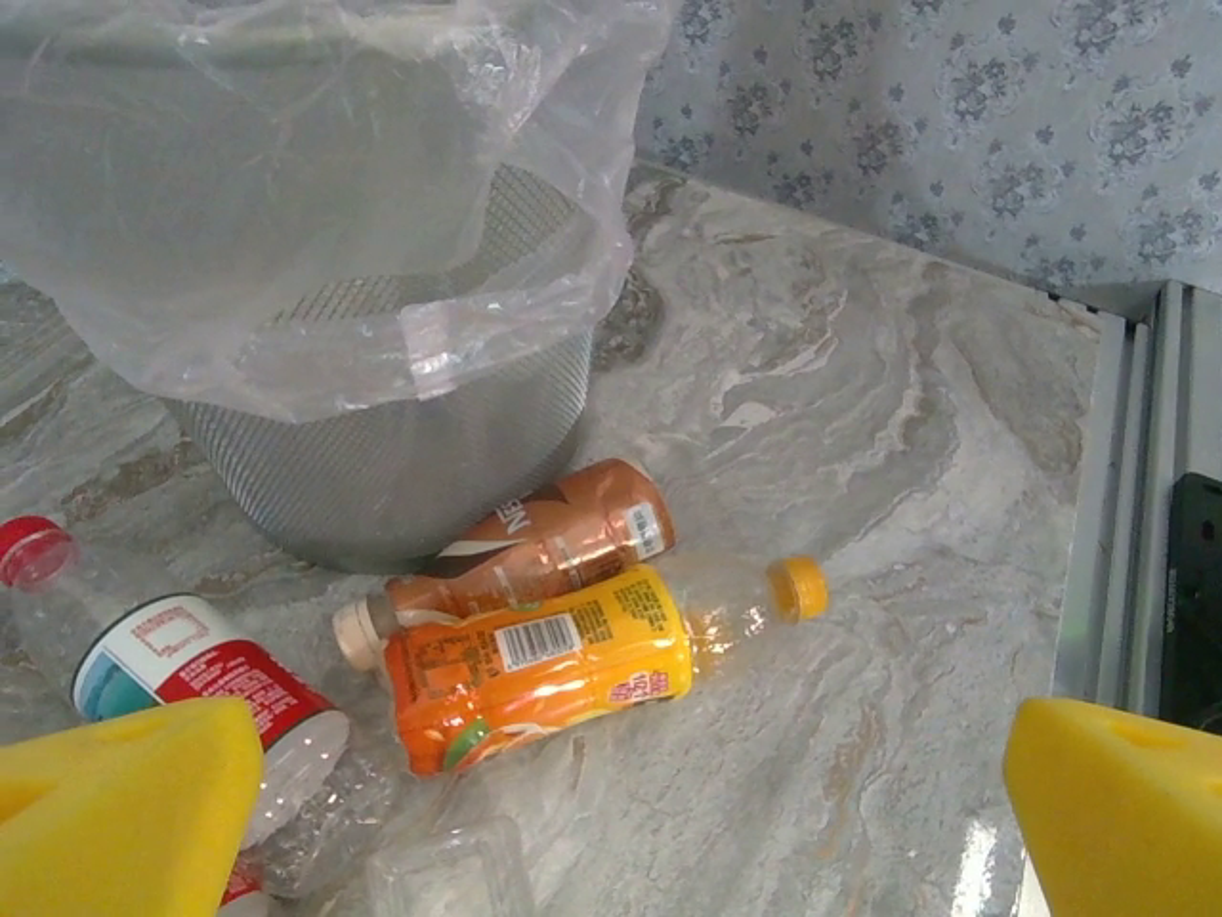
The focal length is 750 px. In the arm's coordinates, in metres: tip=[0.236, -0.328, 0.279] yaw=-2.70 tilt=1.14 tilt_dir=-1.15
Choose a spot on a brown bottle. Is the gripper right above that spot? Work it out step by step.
Brown bottle: at (558, 539)
Where the gripper would land: below the image
Gap right in the image ≈ -0.025 m
Gap up in the image ≈ 0.161 m
Image right, in the arm's axes = (cos(yaw), sin(yaw)) = (cos(-2.70), sin(-2.70)) = (-0.904, -0.427)
Image up, in the arm's axes = (-sin(yaw), cos(yaw)) = (0.427, -0.904)
Move = gap right × image right + gap up × image up = -0.025 × (-0.904, -0.427) + 0.161 × (0.427, -0.904) = (0.091, -0.135) m
Target = tip + move = (0.236, -0.328) + (0.091, -0.135) = (0.327, -0.463) m
Distance to move = √(0.091² + (-0.135)²) = 0.163 m
Lined up (within 0.02 m)? 0.163 ≥ 0.02, so no
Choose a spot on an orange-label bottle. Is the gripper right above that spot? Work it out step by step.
Orange-label bottle: at (489, 682)
Where the gripper would land: below the image
Gap right in the image ≈ -0.049 m
Gap up in the image ≈ 0.091 m
Image right, in the arm's axes = (cos(yaw), sin(yaw)) = (cos(-2.70), sin(-2.70)) = (-0.904, -0.427)
Image up, in the arm's axes = (-sin(yaw), cos(yaw)) = (0.427, -0.904)
Move = gap right × image right + gap up × image up = -0.049 × (-0.904, -0.427) + 0.091 × (0.427, -0.904) = (0.083, -0.061) m
Target = tip + move = (0.236, -0.328) + (0.083, -0.061) = (0.319, -0.389) m
Distance to move = √(0.083² + (-0.061)²) = 0.103 m
Lined up (within 0.02 m)? 0.103 ≥ 0.02, so no
